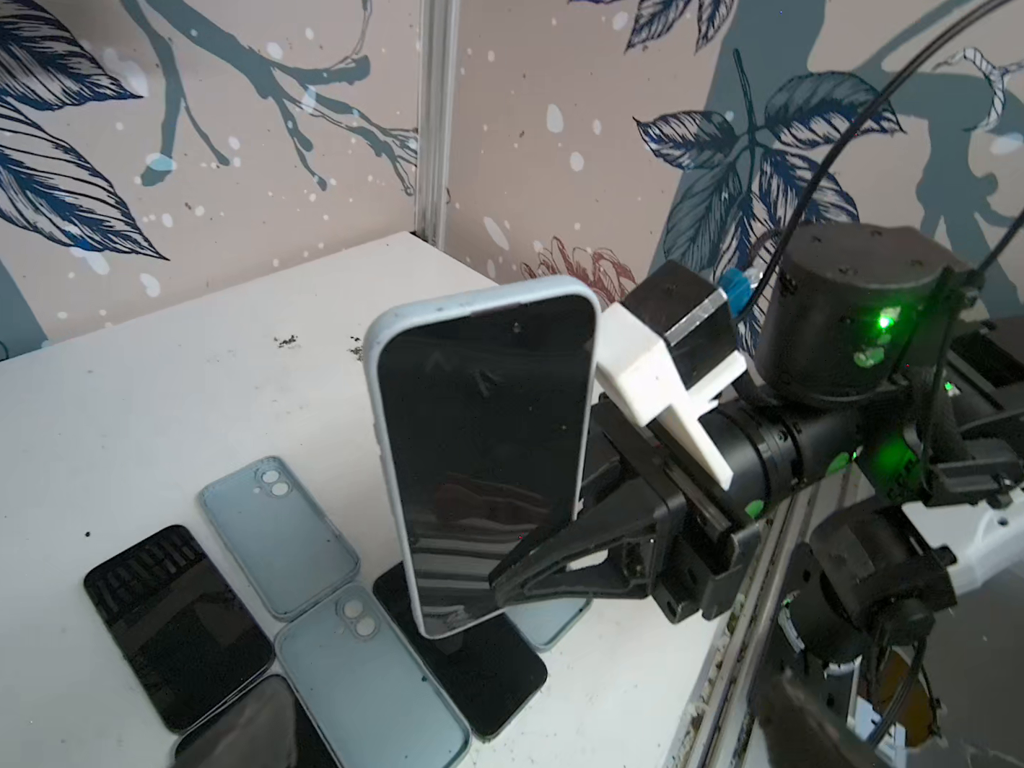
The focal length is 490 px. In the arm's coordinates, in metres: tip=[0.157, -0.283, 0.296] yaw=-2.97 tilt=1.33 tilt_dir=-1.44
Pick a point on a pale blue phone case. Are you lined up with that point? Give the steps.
Pale blue phone case: at (372, 359)
Going straight down, the gripper lands: below the picture
Offset right in the picture ≈ -0.044 m
Offset up in the picture ≈ 0.073 m
Picture right, in the arm's axes = (cos(yaw), sin(yaw)) = (cos(-2.97), sin(-2.97)) = (-0.985, -0.171)
Picture up, in the arm's axes = (-sin(yaw), cos(yaw)) = (0.171, -0.985)
Move = offset right × picture right + offset up × picture up = -0.044 × (-0.985, -0.171) + 0.073 × (0.171, -0.985) = (0.056, -0.064) m
Goal = tip + move = (0.157, -0.283) + (0.056, -0.064) = (0.213, -0.347) m
Length of the move = √(0.056² + (-0.064)²) = 0.085 m
Lined up (within 0.02 m)? 0.085 ≥ 0.02, so no
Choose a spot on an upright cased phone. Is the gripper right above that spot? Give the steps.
Upright cased phone: at (480, 464)
Going straight down, the gripper lands: below the picture
Offset right in the picture ≈ -0.010 m
Offset up in the picture ≈ 0.083 m
Picture right, in the arm's axes = (cos(yaw), sin(yaw)) = (cos(-2.97), sin(-2.97)) = (-0.985, -0.171)
Picture up, in the arm's axes = (-sin(yaw), cos(yaw)) = (0.171, -0.985)
Move = offset right × picture right + offset up × picture up = -0.010 × (-0.985, -0.171) + 0.083 × (0.171, -0.985) = (0.024, -0.080) m
Goal = tip + move = (0.157, -0.283) + (0.024, -0.080) = (0.181, -0.363) m
Length of the move = √(0.024² + (-0.080)²) = 0.084 m
Lined up (within 0.02 m)? 0.084 ≥ 0.02, so no
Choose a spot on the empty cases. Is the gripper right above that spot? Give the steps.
Empty cases: at (278, 536)
Going straight down, the gripper lands: below the picture
Offset right in the picture ≈ -0.161 m
Offset up in the picture ≈ 0.222 m
Picture right, in the arm's axes = (cos(yaw), sin(yaw)) = (cos(-2.97), sin(-2.97)) = (-0.985, -0.171)
Picture up, in the arm's axes = (-sin(yaw), cos(yaw)) = (0.171, -0.985)
Move = offset right × picture right + offset up × picture up = -0.161 × (-0.985, -0.171) + 0.222 × (0.171, -0.985) = (0.197, -0.191) m
Goal = tip + move = (0.157, -0.283) + (0.197, -0.191) = (0.354, -0.474) m
Length of the move = √(0.197² + (-0.191)²) = 0.274 m
Lined up (within 0.02 m)? 0.274 ≥ 0.02, so no
